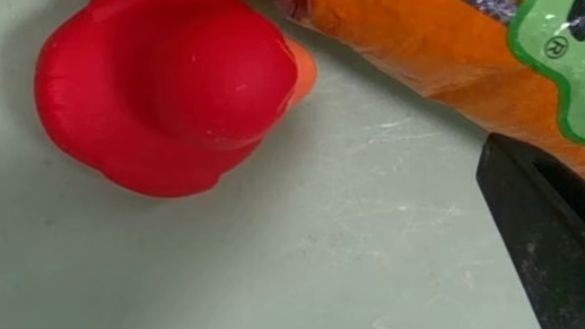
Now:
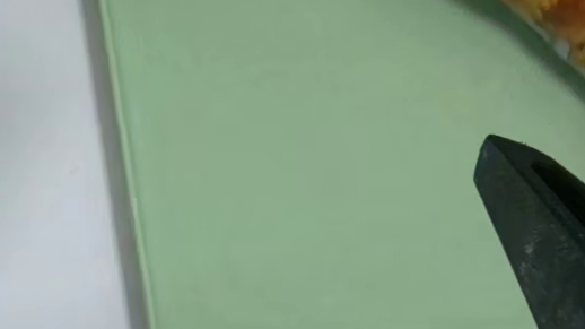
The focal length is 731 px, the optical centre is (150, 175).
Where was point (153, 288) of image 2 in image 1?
out of view
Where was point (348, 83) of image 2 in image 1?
out of view
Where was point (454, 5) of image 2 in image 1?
out of view
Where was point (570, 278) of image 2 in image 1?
on the gripper
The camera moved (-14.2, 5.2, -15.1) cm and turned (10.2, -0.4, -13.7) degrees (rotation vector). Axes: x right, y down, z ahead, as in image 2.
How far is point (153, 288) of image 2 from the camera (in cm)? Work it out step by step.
Match in image 1: out of view, so can't triangulate
Depth ≈ 30.0 cm
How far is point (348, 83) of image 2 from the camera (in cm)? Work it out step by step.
Match in image 1: out of view, so can't triangulate
Depth ≈ 31.3 cm
